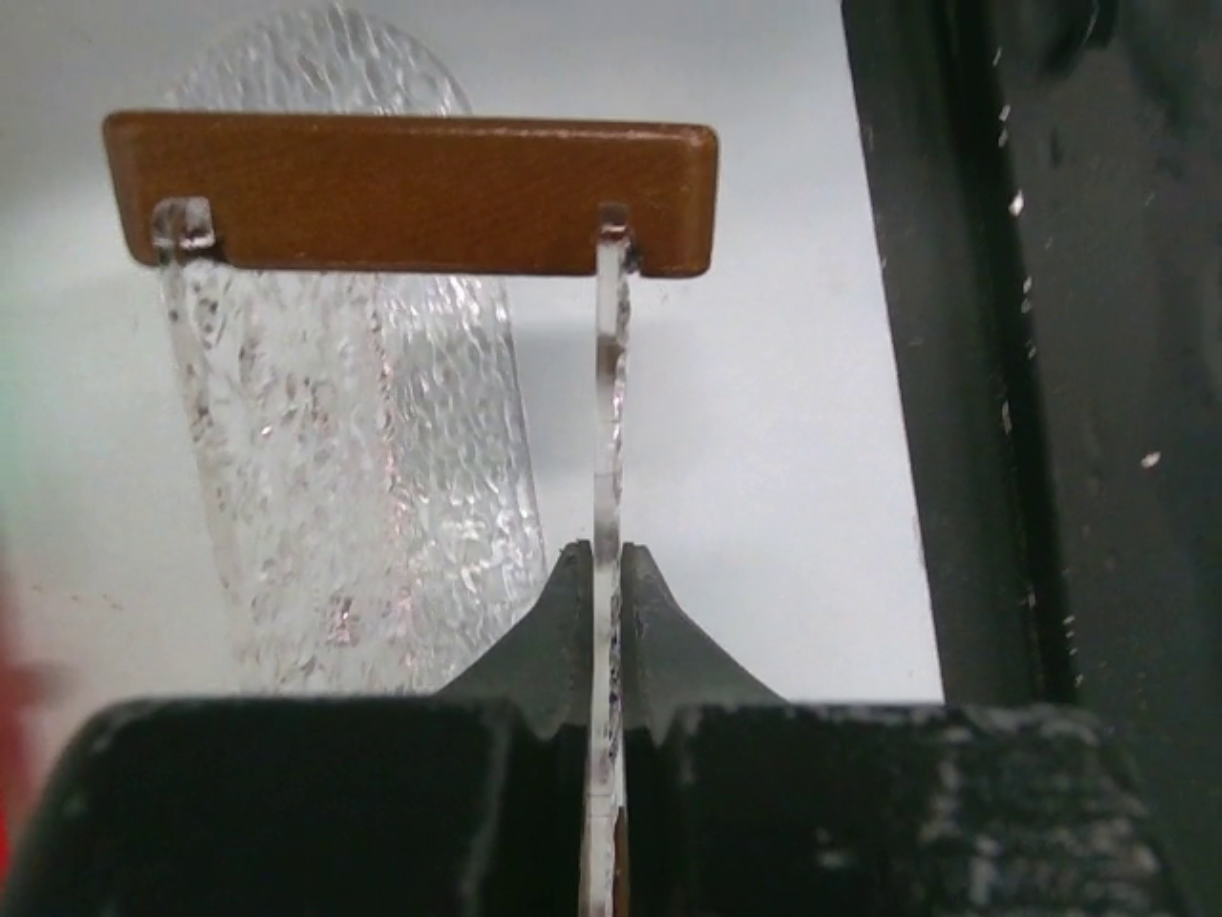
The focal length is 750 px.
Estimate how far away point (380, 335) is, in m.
0.24
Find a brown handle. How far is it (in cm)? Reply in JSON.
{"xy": [312, 191], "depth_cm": 10.2}
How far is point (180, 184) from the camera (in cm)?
10.1
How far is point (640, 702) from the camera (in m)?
0.08
